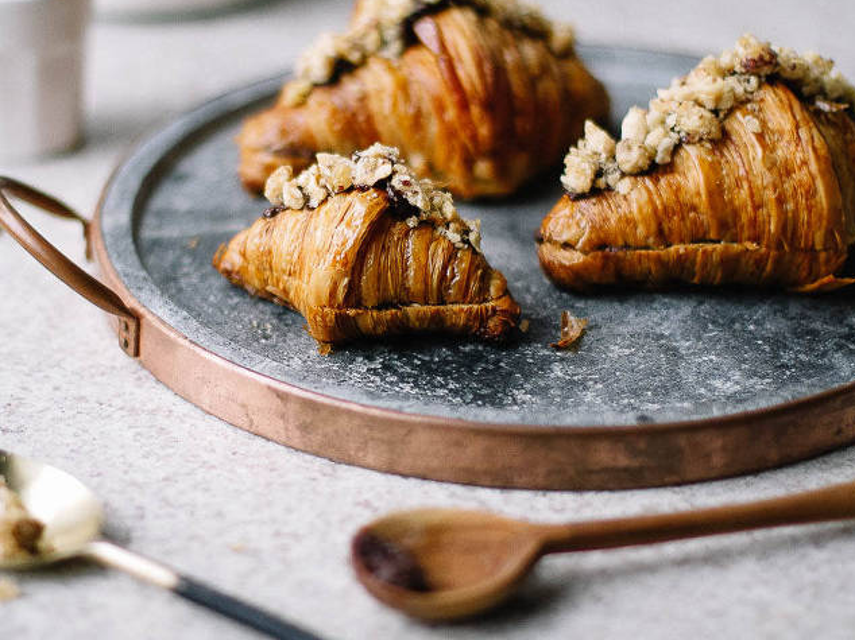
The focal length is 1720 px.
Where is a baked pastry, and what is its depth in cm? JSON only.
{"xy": [370, 255], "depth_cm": 55.1}
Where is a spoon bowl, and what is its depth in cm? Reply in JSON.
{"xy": [34, 492], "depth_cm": 51.2}
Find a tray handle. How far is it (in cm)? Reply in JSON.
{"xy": [54, 253], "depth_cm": 55.5}
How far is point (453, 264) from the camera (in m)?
0.557
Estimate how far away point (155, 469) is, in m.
0.529
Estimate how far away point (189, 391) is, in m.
0.553
